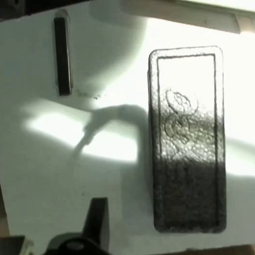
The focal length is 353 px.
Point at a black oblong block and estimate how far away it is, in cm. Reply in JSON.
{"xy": [188, 145], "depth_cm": 25.2}
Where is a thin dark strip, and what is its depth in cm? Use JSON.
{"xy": [63, 55], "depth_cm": 27.5}
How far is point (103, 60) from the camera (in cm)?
27.0
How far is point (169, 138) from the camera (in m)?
0.253
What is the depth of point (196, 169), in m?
0.254
